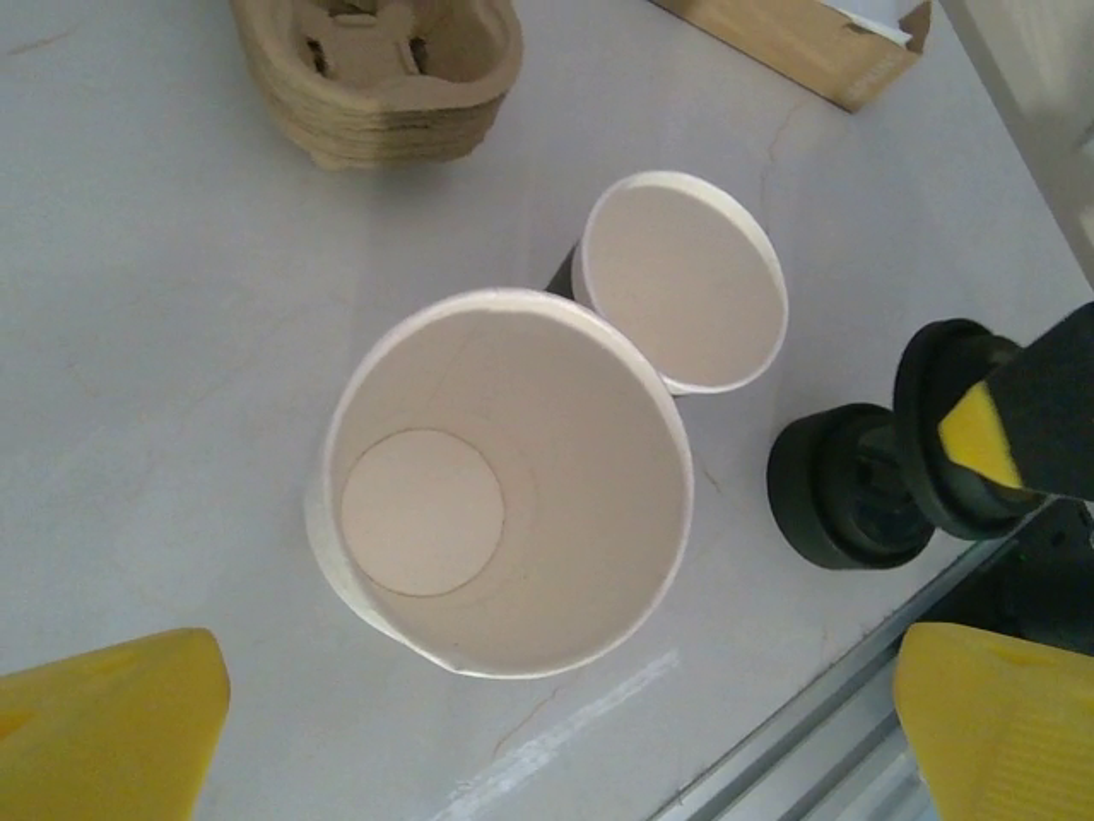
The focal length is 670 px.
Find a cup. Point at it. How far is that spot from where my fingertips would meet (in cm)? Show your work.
Where the fingertips would meet: pixel (559, 660), depth: about 9.4 cm
Cup: pixel (568, 534), depth: about 20.7 cm
Ahead = object depth - fingertip depth = 20.7 - 9.4 = 11.3 cm
Right of the fingertips: about 0.5 cm
Down from the fingertips: about 0.3 cm
Distance = sqrt(ahead^2 + right^2 + down^2) = sqrt(11.3^2 + 0.5^2 + 0.3^2) = 11.3 cm
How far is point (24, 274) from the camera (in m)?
0.260
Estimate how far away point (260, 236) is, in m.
0.298
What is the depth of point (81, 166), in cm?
27.7
